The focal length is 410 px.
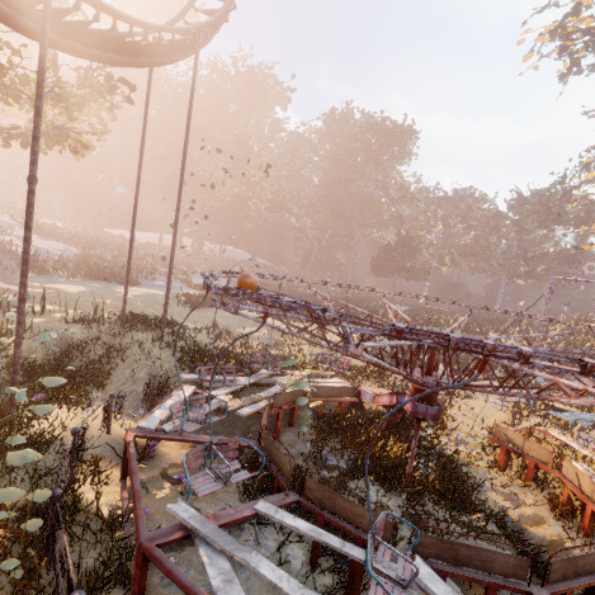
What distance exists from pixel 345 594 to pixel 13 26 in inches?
490

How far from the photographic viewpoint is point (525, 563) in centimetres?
580

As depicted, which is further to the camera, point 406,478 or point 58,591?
point 406,478

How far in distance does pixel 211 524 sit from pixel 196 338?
38.9 ft

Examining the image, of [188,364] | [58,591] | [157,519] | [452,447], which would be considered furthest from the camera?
[188,364]

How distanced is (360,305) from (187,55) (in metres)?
29.3

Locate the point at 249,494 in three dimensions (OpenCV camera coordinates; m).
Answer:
(-0.96, 3.73, 7.65)

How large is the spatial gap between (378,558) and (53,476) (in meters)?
6.17

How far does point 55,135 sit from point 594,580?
87.8 ft

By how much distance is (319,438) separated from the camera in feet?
34.7

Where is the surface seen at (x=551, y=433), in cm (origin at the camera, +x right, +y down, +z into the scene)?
(722, 392, 1261)

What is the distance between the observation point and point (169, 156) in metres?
56.2

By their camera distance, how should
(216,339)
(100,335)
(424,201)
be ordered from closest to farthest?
(100,335), (216,339), (424,201)

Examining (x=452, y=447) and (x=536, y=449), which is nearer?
(x=536, y=449)

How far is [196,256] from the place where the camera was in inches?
2864

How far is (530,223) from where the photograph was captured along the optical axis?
58.6 metres

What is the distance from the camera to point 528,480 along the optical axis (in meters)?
10.4

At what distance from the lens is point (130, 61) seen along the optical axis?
12608mm

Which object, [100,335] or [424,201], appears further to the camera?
[424,201]

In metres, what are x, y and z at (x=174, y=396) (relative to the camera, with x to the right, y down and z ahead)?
(-3.17, 2.51, 10.01)

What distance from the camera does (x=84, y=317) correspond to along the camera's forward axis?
16.4 metres

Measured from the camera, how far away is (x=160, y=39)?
1256 cm

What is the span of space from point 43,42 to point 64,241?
3856cm
